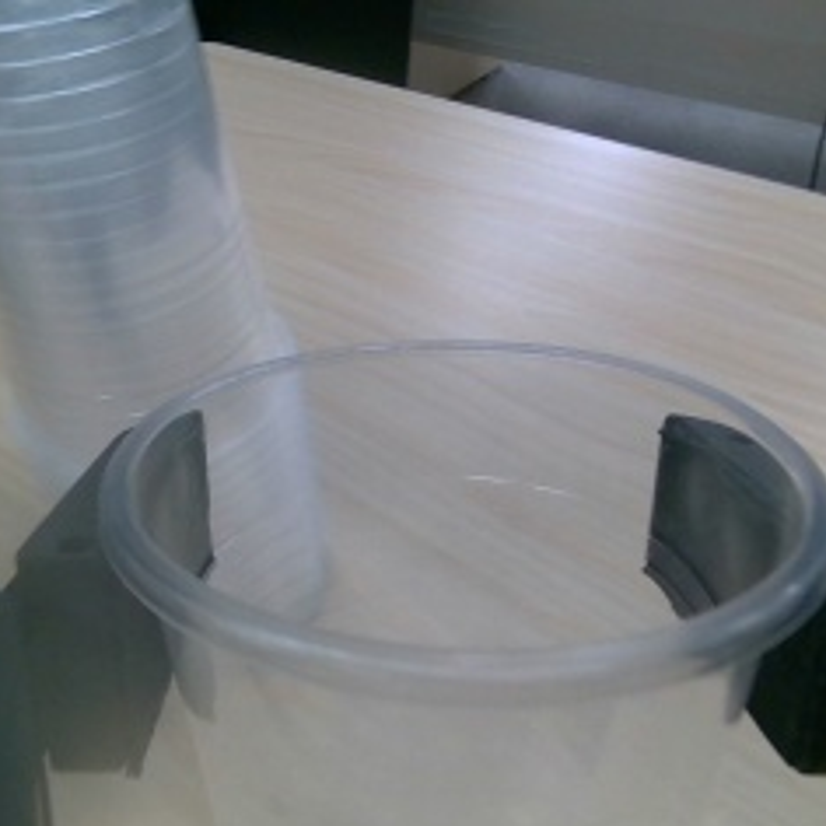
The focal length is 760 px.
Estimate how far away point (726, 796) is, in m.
0.193
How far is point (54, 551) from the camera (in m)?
0.075
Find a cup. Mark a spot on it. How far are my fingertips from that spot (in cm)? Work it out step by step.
Where the fingertips would meet: pixel (425, 478), depth ~ 11.2 cm
Cup: pixel (456, 677), depth ~ 5.9 cm
Ahead = object depth - fingertip depth = 5.9 - 11.2 = -5.3 cm
Right of the fingertips ~ -0.2 cm
Down from the fingertips ~ 1.2 cm
Straight-line distance = sqrt(ahead**2 + right**2 + down**2) = sqrt((-5.3)**2 + (-0.2)**2 + 1.2**2) = 5.4 cm
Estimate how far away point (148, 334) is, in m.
0.150
